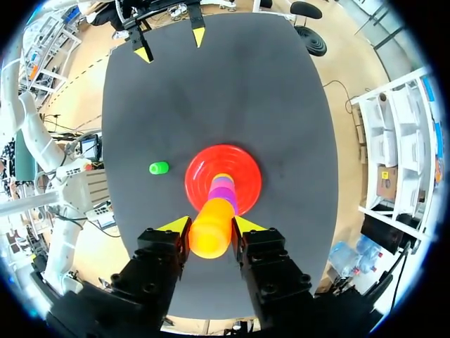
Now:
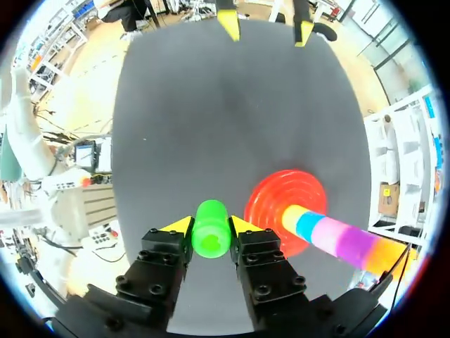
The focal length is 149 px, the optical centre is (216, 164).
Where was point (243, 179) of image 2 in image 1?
[183, 154]
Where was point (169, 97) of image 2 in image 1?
[134, 100]
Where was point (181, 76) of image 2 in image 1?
[142, 82]
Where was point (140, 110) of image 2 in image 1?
[118, 112]
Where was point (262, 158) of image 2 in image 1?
[196, 137]
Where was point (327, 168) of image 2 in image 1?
[263, 143]
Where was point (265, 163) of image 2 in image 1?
[199, 141]
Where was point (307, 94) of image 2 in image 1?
[244, 76]
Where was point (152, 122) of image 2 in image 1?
[125, 120]
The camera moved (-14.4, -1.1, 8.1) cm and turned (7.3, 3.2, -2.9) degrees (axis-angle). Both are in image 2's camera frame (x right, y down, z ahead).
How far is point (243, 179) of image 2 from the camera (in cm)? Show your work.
In image 1: (183, 154)
Lens distortion: small
With the camera's turn undone = (183, 154) rotated by (-7.3, -3.2, 2.9) degrees = (174, 171)
Shift in x = 174 - 243 = -69 px
Pixels from centre = 174 - 216 = -42 px
Depth = (focal length × move right - pixels from centre × move ahead) / shift = (149 × (-14.4) - (-42) × 8.1) / (-69) = (-2145.6 - (-340.2)) / (-69) = -1805.4 / (-69) = 26.2 cm
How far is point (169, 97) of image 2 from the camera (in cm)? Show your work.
In image 1: (134, 100)
Lens distortion: too large to triangulate
Estimated depth ≈ 27.1 cm
